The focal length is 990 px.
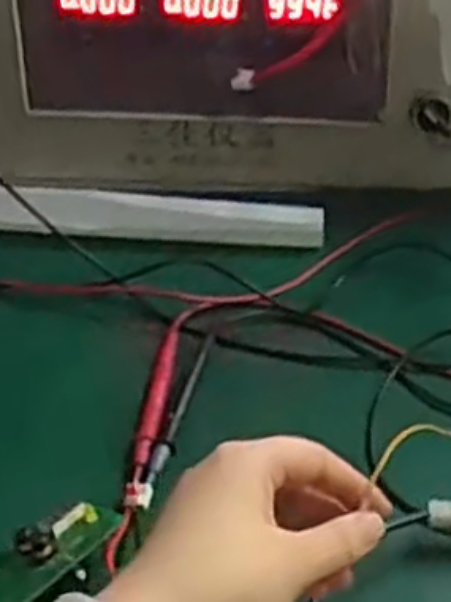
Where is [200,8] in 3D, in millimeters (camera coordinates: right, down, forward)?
(-15, -196, 700)

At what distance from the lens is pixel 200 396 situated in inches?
24.17

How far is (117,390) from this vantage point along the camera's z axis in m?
0.632

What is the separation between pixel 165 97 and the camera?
72.8 cm

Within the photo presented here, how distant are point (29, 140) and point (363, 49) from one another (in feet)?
0.803

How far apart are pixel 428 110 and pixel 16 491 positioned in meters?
0.374

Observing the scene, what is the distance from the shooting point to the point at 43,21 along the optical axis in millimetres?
710

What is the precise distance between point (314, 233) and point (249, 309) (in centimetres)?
9.6

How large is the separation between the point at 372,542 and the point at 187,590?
0.329ft

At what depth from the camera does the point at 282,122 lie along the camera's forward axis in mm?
730

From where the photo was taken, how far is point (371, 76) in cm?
70.7

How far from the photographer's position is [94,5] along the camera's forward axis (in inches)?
27.73

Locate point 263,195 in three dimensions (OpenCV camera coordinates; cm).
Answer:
(2.9, -7.8, 75.5)

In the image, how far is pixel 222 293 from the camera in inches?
26.93

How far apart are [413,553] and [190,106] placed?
363mm

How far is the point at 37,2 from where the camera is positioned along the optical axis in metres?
0.705

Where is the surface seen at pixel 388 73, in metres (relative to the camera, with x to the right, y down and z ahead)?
(0.115, -0.158, 0.705)
